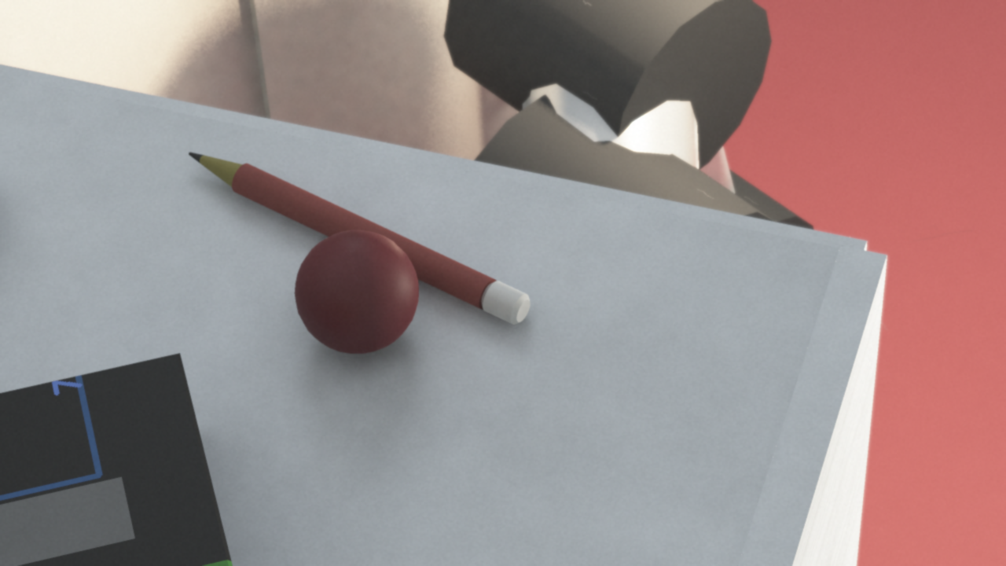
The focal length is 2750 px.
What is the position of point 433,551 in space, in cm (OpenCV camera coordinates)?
(-1.5, 5.7, 58.1)

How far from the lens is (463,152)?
133.6cm

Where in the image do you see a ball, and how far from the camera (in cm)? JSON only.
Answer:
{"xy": [357, 292], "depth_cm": 59.8}

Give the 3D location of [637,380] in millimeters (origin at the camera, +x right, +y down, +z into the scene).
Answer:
(30, 22, 610)

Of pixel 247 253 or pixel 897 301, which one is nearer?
pixel 247 253

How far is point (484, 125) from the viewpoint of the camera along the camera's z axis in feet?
4.355

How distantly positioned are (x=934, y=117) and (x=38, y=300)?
3.057ft

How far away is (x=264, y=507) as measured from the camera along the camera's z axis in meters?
0.590

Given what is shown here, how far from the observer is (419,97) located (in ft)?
4.260

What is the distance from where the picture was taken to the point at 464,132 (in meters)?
1.326

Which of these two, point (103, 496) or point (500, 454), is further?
point (500, 454)

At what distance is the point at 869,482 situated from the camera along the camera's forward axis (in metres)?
1.330

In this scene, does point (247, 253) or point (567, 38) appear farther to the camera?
point (567, 38)

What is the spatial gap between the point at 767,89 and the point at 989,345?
213mm

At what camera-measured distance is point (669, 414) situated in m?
0.603

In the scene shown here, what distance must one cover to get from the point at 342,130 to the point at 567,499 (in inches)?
28.44

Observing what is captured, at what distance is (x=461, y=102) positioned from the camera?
131.1 cm

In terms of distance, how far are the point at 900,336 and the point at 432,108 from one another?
272 millimetres
